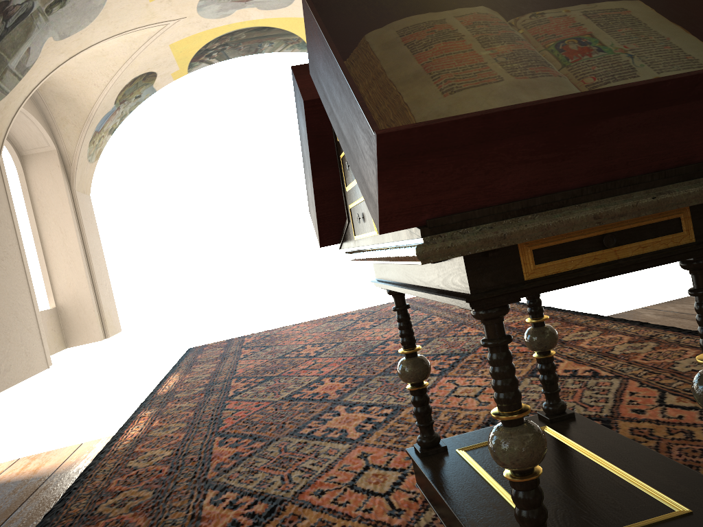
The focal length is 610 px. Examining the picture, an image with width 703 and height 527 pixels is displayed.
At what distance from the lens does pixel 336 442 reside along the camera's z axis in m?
3.77

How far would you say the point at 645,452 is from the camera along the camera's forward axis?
7.66 ft

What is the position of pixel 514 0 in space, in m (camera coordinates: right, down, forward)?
(0.44, -0.75, 1.65)

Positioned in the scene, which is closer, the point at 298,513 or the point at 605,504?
the point at 605,504

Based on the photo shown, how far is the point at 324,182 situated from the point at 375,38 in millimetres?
1120

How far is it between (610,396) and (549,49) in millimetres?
2660

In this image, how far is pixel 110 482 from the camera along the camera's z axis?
12.9ft

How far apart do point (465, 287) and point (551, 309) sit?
5549 millimetres

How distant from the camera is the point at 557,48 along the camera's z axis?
1.45m

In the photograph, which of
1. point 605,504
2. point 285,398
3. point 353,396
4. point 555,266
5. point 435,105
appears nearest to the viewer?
point 435,105

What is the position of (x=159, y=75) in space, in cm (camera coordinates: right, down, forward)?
(-547, -572, 1736)

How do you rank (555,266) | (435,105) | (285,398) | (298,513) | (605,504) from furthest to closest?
(285,398)
(298,513)
(605,504)
(555,266)
(435,105)

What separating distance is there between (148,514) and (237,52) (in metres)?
17.2

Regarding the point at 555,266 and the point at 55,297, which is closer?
the point at 555,266

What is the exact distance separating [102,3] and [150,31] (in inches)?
100

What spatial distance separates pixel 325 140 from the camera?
8.06ft

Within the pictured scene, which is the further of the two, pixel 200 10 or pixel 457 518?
pixel 200 10

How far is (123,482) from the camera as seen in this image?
3.87 metres

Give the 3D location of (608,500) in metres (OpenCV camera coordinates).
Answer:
(0.86, 0.75, 2.03)

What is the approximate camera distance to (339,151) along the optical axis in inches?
91.7

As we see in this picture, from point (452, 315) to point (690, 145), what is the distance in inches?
253

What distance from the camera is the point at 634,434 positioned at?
2961mm

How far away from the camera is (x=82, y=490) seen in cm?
390
